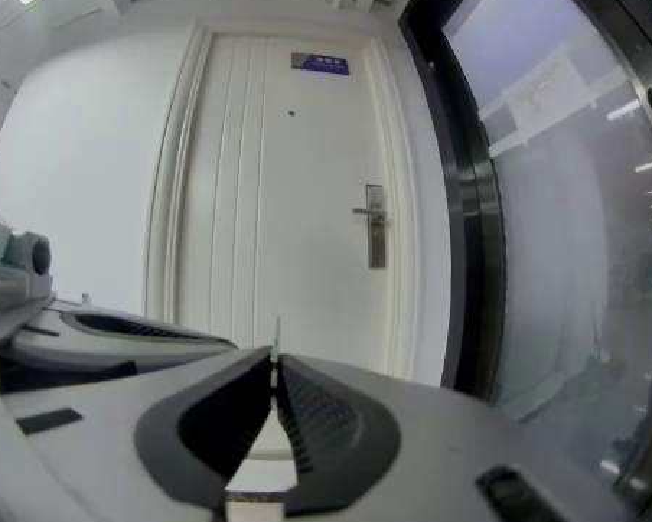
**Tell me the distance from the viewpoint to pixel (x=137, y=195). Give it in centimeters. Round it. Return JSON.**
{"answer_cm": 58}

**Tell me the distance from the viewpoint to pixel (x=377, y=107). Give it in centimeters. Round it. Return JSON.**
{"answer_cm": 89}

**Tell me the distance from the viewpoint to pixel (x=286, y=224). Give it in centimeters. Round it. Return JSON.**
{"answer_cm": 78}

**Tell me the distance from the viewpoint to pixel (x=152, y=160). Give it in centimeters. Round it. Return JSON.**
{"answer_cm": 59}

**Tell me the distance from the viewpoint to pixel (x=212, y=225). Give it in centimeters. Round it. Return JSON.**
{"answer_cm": 70}

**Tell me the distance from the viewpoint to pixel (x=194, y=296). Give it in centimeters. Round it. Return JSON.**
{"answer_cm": 68}

